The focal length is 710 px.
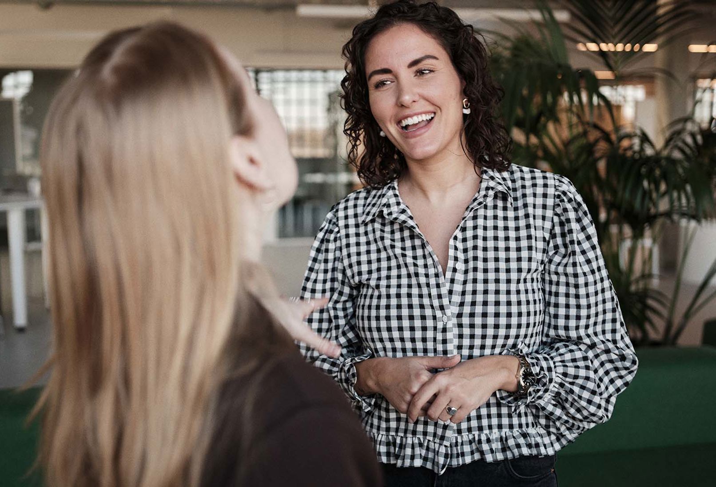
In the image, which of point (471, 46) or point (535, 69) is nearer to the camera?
point (471, 46)

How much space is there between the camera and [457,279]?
131 cm

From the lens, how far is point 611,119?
2943 millimetres

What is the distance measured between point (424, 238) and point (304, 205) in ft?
30.3

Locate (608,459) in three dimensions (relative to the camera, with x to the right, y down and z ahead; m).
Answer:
(0.71, 0.61, 2.01)

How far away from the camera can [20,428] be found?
5.31ft

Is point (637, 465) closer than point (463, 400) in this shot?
No

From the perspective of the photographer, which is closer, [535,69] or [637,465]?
[637,465]

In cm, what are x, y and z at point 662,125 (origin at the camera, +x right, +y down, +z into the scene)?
(403, -156, 942)

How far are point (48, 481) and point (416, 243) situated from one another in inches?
31.5

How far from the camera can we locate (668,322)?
324cm

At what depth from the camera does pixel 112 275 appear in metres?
0.63

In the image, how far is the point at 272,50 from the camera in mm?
10125

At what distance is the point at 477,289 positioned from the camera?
130 cm

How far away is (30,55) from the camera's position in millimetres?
9898

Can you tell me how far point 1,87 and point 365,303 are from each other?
1094 centimetres

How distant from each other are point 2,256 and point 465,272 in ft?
32.2

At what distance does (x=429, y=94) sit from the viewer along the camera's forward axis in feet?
4.51

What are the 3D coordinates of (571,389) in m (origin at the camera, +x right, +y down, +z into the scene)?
(0.38, 0.26, 1.26)

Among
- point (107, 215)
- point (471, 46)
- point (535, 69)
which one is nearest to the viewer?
point (107, 215)

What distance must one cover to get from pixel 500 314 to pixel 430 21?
1.92 feet

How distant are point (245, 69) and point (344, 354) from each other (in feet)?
2.58

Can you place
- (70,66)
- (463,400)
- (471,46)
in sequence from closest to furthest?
(463,400)
(471,46)
(70,66)
